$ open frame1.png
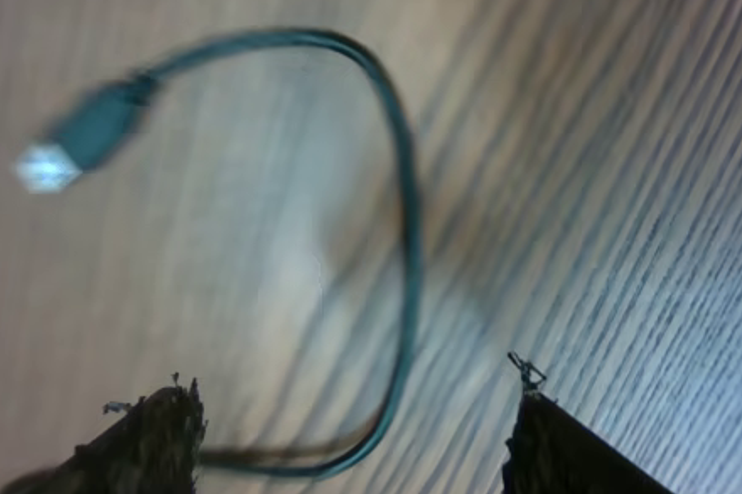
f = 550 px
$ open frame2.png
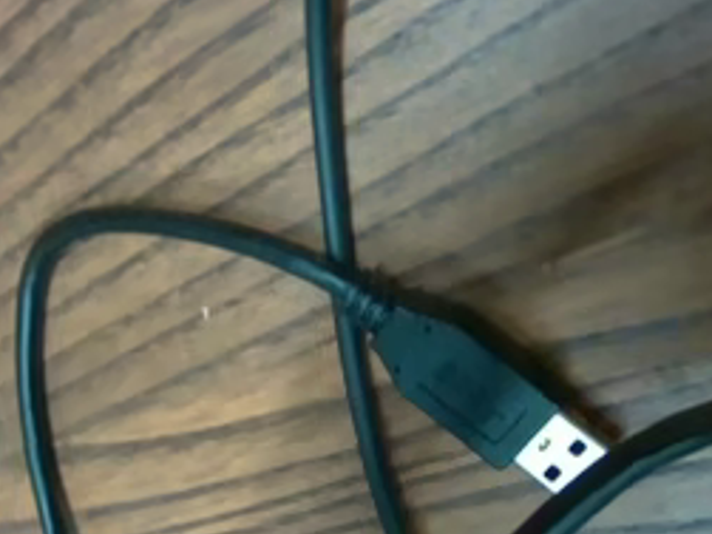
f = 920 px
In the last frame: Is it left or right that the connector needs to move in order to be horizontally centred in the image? left
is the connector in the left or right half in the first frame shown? left
